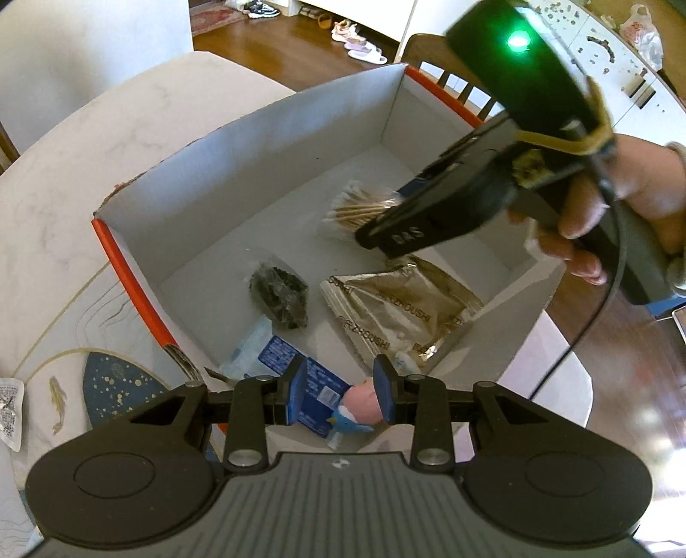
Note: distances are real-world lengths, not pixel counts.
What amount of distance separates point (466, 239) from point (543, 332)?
126mm

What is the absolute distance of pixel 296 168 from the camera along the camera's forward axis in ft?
0.880

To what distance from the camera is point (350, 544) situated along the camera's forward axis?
40 millimetres

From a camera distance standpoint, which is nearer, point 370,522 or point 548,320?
point 370,522

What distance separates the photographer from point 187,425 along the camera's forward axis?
0.071 meters

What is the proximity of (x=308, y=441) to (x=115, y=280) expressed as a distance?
0.211 m

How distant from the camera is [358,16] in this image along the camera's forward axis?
150.2 centimetres

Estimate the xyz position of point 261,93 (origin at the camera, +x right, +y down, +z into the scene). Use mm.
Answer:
(-92, -248, 344)

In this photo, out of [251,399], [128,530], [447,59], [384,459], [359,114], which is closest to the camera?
[128,530]

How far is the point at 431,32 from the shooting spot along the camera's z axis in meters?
1.299

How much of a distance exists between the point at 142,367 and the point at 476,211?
0.248 m

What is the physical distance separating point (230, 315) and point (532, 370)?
0.278 m

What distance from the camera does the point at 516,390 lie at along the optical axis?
0.856 ft

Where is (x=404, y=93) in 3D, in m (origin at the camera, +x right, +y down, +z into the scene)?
(0.064, -0.186, 0.258)

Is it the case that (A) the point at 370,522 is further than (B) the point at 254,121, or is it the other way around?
(B) the point at 254,121

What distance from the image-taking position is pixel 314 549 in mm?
39

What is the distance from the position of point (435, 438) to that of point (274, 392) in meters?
0.055

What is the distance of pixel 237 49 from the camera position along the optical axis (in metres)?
1.547

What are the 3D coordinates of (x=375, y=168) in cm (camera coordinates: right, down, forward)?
(4.1, -12.9, 31.7)

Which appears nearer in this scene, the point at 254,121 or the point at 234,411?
the point at 234,411

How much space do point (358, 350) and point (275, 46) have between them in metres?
2.114

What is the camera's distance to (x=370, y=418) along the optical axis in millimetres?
205

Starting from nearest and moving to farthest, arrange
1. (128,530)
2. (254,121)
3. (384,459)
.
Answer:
(128,530) < (384,459) < (254,121)
